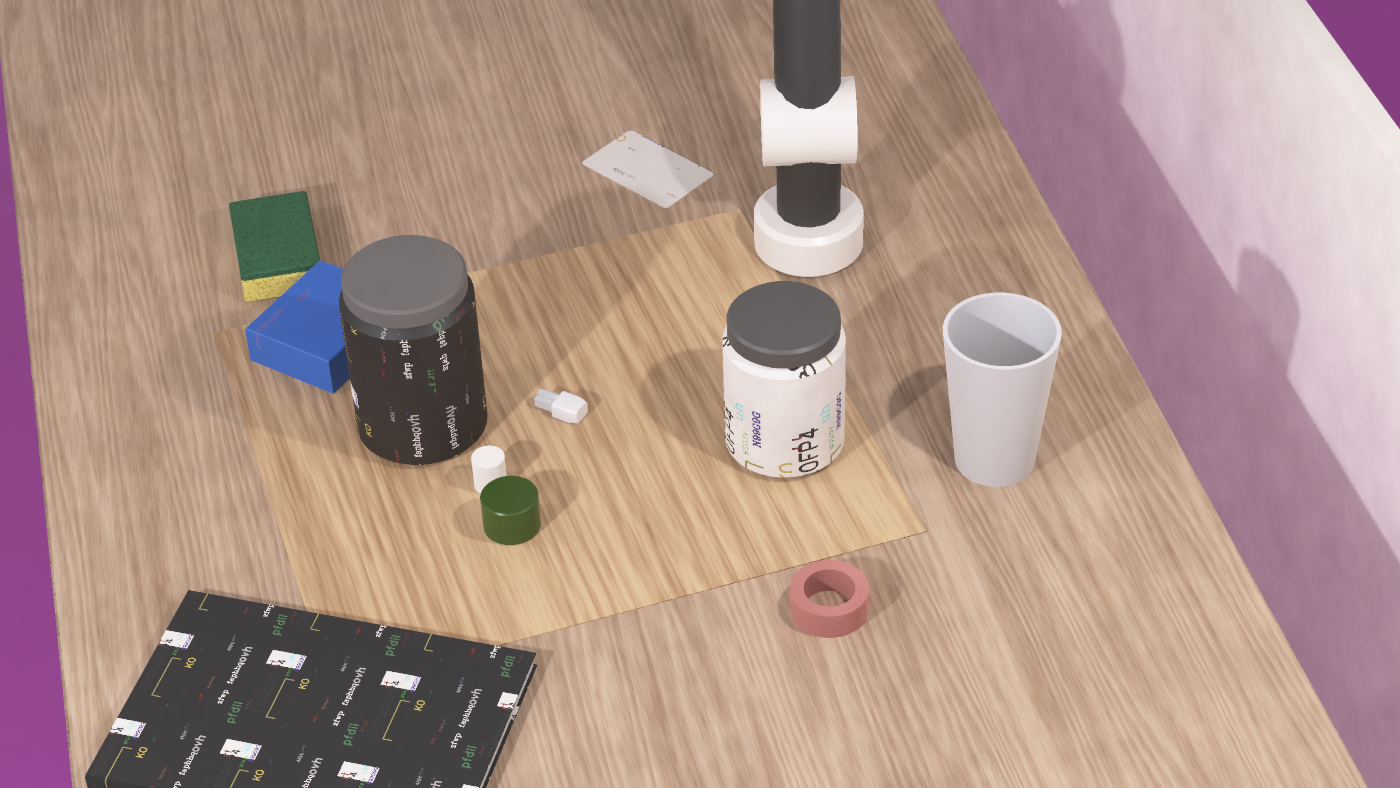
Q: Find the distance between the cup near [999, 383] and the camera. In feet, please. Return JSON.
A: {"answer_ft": 5.7}
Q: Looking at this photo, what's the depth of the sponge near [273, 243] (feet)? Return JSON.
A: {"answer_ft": 6.5}
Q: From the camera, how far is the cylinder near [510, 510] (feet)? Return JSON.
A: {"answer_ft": 5.8}
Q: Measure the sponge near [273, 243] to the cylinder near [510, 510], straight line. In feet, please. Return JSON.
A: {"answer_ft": 1.1}
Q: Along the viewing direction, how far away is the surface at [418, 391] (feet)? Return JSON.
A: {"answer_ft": 5.9}
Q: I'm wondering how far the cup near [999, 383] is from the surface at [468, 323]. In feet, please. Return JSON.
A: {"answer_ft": 1.1}
